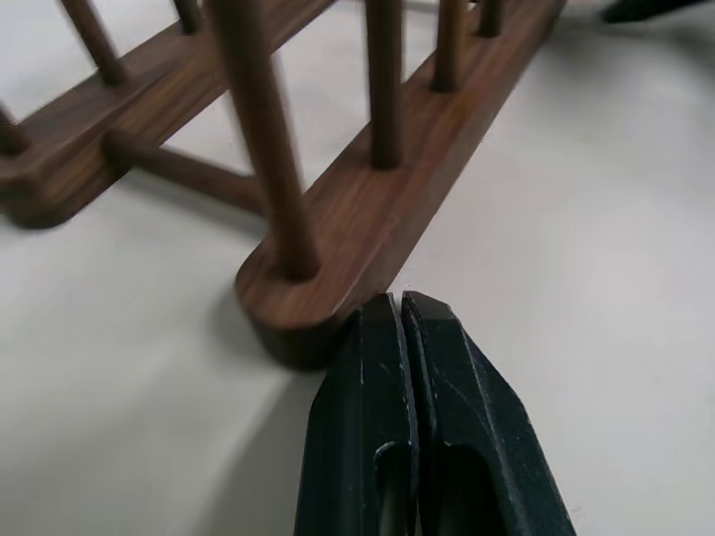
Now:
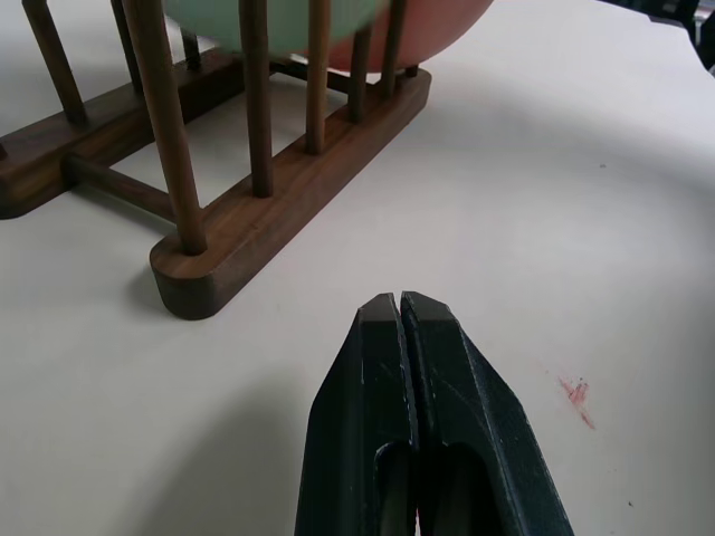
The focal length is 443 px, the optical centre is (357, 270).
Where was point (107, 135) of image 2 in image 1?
[158, 98]
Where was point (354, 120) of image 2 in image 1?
[491, 31]
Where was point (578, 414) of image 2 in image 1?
out of view
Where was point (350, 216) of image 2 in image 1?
[507, 179]
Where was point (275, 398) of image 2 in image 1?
hidden
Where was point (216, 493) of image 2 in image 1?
out of view
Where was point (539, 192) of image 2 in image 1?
out of view
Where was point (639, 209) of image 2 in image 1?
out of view
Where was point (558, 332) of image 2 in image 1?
out of view
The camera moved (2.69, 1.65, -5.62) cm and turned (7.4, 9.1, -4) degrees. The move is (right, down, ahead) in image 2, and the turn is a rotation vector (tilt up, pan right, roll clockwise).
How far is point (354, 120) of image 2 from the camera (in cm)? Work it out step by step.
Match in image 1: (491, 31)
Lens distortion: small
With the camera's turn undone = (491, 31) rotated by (-7.4, -9.1, 4) degrees = (425, 114)
Parallax in x = 425 - 354 = 71 px
Pixels from centre = 425 - 357 = 68 px
Depth = (focal length * move right - pixels from centre * move ahead) / parallax = (443 * 2.69 - 68 * (-5.62)) / 71 = (1191.67 - (-382.16)) / 71 = 1573.83 / 71 = 22.2 cm
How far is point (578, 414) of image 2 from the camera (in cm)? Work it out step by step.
Match in image 1: out of view, so can't triangulate
Depth: about 13.3 cm
